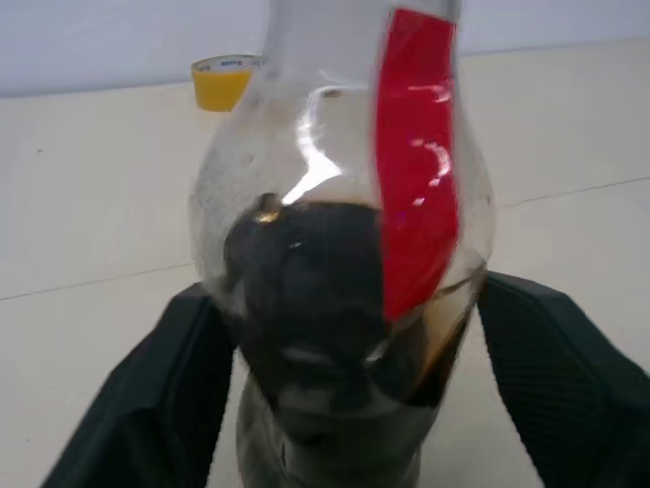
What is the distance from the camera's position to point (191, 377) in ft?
0.213

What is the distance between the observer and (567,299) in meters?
0.076

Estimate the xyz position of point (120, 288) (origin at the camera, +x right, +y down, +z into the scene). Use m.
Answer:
(-0.104, 0.021, 0.206)

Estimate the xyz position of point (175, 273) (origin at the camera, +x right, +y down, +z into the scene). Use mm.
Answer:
(-78, 14, 212)

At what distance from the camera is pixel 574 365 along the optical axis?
0.211 ft

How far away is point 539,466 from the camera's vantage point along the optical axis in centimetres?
7.3

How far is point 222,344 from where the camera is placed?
0.261ft

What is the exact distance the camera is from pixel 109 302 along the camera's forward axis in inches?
7.80

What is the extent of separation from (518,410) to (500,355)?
0.45 inches

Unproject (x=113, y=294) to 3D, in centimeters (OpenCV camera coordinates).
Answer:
(-10.6, 2.3, 20.3)

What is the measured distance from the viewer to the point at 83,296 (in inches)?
7.96

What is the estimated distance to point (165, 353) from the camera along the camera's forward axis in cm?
6.5

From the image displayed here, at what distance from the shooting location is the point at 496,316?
3.44 inches
